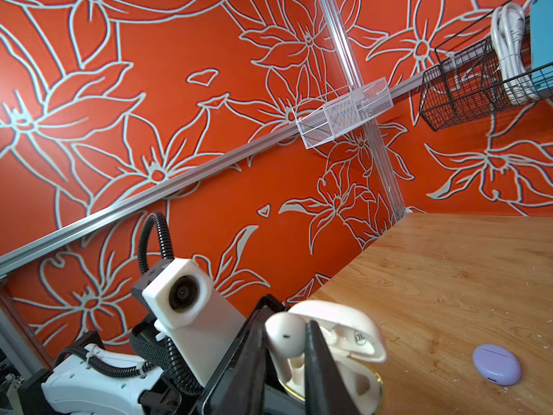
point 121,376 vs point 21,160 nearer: Point 121,376
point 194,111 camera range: 59.8 centimeters
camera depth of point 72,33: 50.1 centimeters
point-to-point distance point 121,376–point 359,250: 71.4 centimeters
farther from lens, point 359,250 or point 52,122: Point 359,250
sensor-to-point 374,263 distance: 66.0 centimeters
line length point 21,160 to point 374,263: 83.7 centimeters
